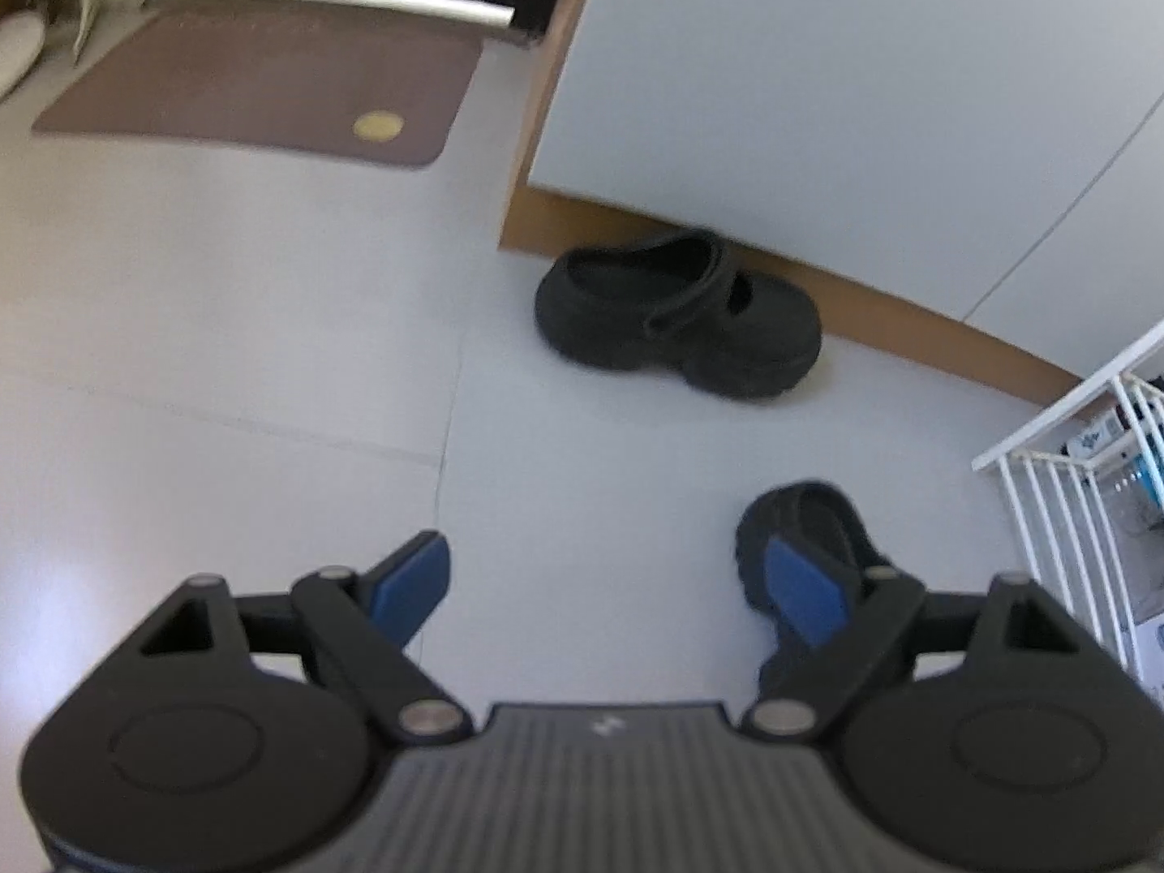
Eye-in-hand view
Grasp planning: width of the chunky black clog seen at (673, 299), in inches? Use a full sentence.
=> Width-wise, the chunky black clog seen at (673, 299) comes in at 4.7 in.
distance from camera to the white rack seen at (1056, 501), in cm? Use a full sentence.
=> Seen from the camera, the white rack seen at (1056, 501) lies at a depth of 65.7 cm.
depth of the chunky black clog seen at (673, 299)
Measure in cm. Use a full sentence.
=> The distance from the camera to the chunky black clog seen at (673, 299) is 48.5 cm.
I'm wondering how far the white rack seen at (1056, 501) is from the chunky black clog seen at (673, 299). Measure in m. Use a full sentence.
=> distance from the chunky black clog seen at (673, 299) to the white rack seen at (1056, 501) is roughly 0.622 m
